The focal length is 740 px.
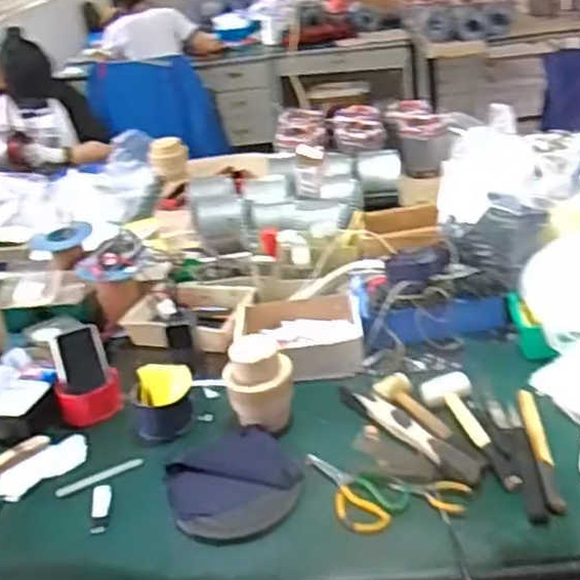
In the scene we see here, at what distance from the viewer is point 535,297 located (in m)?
1.404

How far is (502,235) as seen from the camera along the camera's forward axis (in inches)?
55.95

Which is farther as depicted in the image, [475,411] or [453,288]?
[453,288]

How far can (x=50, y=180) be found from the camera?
7.699 ft

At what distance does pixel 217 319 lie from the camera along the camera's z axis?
158.7cm

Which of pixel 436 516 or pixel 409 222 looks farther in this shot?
pixel 409 222

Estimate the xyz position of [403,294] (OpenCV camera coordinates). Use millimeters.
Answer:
(225, 9, 1446)

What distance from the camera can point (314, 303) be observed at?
1604mm

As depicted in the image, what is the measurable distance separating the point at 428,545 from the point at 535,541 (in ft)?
0.488

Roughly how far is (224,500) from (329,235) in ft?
2.221

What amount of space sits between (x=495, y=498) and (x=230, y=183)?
1312mm

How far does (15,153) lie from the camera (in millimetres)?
2563

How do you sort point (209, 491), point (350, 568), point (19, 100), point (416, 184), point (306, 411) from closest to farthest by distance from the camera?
point (350, 568) → point (209, 491) → point (306, 411) → point (416, 184) → point (19, 100)

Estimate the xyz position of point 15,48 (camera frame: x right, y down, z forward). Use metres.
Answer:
(-0.914, -0.816, 2.546)

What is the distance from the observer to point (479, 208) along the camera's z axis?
4.984ft

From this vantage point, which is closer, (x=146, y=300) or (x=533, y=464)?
(x=533, y=464)

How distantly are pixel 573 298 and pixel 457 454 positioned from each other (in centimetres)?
41.3

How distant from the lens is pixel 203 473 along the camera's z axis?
4.056 ft

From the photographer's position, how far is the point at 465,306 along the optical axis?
145.8cm

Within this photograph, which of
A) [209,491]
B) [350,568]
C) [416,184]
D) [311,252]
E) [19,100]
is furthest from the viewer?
[19,100]

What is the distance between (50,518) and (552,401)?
82.8cm

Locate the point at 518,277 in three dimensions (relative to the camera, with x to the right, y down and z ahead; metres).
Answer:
(0.467, -0.025, 1.467)

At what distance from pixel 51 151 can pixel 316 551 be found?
79.92 inches
